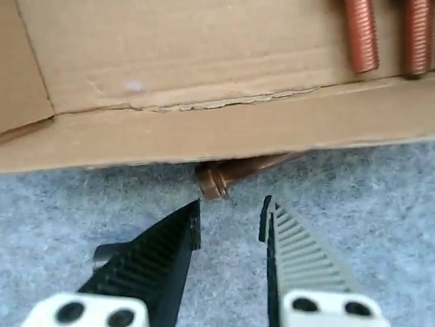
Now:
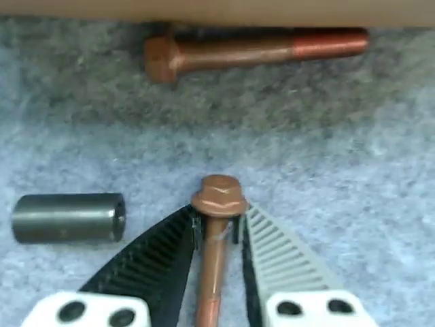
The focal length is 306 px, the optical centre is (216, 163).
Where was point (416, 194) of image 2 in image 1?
[416, 215]
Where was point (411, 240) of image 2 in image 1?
[414, 252]
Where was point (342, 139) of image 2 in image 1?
[344, 178]
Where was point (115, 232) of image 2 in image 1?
hidden
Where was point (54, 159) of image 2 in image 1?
[113, 216]
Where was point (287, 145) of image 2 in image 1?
[298, 188]
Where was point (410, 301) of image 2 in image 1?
[417, 299]
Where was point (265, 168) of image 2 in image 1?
hidden
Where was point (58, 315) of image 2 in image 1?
on the gripper
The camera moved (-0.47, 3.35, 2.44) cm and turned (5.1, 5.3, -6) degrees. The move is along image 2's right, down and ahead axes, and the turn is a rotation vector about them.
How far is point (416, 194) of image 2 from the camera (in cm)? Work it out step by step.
In image 1: (416, 215)
Lens distortion: small
Without the rotation = (416, 215) rotated by (-5.1, -5.3, 6) degrees = (374, 259)
Disparity in y = 259 - 194 = 65 px
Pixels from centre = 259 - 163 = 96 px
Depth = (focal length * move down - pixels from centre * move ahead) / disparity = (306 * 3.35 - 96 * 2.44) / 65 = (1025.1 - 234.24) / 65 = 790.86 / 65 = 12.2 cm
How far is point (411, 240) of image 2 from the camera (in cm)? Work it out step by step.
In image 1: (414, 252)
Lens distortion: small
Without the rotation = (414, 252) rotated by (-5.1, -5.3, 6) degrees = (370, 295)
Disparity in y = 295 - 240 = 55 px
Pixels from centre = 295 - 163 = 132 px
Depth = (focal length * move down - pixels from centre * move ahead) / disparity = (306 * 3.35 - 132 * 2.44) / 55 = (1025.1 - 322.08) / 55 = 703.02 / 55 = 12.8 cm
